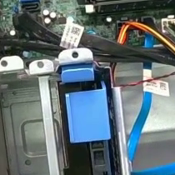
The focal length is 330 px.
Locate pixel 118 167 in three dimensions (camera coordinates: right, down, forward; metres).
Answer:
(0.018, 0.045, 0.184)

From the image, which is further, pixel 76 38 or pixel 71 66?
pixel 76 38

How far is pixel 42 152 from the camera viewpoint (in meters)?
0.328

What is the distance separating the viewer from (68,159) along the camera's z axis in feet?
0.580

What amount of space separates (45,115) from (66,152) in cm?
2.3

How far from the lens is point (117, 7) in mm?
299

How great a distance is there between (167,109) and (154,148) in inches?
1.64

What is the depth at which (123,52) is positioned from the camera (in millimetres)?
248

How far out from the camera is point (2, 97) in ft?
1.073

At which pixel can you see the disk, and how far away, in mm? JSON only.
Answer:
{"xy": [87, 121], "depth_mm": 172}

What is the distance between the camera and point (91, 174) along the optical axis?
0.583ft

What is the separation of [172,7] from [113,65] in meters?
0.090

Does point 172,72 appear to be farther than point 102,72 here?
Yes

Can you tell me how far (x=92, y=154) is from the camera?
0.177 meters

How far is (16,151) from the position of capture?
32.7cm

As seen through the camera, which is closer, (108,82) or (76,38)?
(108,82)

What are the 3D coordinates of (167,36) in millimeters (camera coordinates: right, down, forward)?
(63, -40, 263)

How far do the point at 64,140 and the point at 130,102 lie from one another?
0.540 feet
